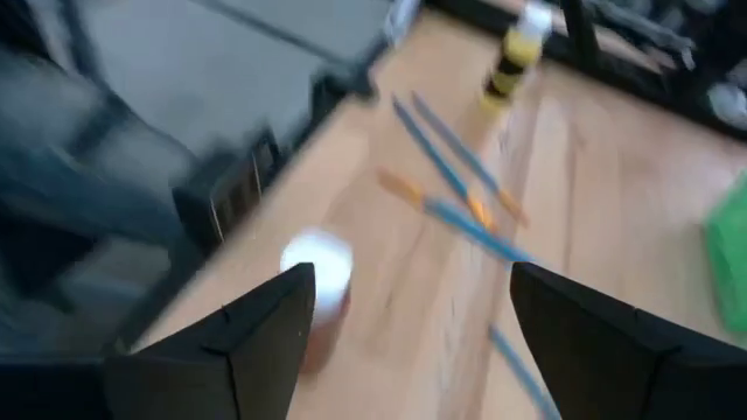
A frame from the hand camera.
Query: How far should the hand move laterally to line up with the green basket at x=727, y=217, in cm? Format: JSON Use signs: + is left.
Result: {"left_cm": -30.1}
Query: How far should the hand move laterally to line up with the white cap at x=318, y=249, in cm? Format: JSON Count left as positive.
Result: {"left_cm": 3.3}
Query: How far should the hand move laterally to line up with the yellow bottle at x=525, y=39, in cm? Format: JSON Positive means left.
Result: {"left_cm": -12.8}
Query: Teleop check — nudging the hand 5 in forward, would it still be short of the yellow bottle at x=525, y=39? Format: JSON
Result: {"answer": true}
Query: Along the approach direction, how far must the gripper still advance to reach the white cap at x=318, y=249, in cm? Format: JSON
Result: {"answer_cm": 4.0}
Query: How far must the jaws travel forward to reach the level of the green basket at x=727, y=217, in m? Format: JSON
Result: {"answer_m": 0.215}
